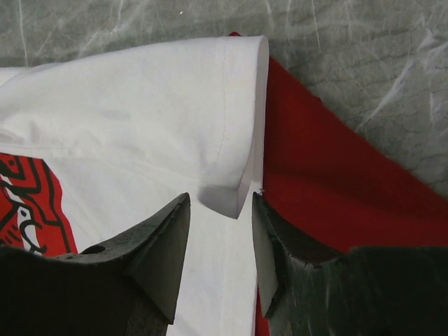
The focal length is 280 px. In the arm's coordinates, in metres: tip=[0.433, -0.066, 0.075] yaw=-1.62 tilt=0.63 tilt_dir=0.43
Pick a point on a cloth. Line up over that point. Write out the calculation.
Cloth: at (113, 133)
Where the gripper would land: (222, 197)
Error right in the image ≈ -0.099 m
Error up in the image ≈ 0.024 m
Image right, in the arm's axes = (cos(yaw), sin(yaw)) = (cos(-1.62), sin(-1.62)) = (-0.049, -0.999)
Image up, in the arm's axes = (-sin(yaw), cos(yaw)) = (0.999, -0.049)
Move = error right * image right + error up * image up = -0.099 * (-0.049, -0.999) + 0.024 * (0.999, -0.049) = (0.029, 0.098) m
New position = tip + move = (0.433, -0.066) + (0.029, 0.098) = (0.462, 0.032) m
Distance to move = sqrt(0.029^2 + 0.098^2) = 0.102 m
Lined up before the move (within 0.02 m)? 0.102 >= 0.02, so no
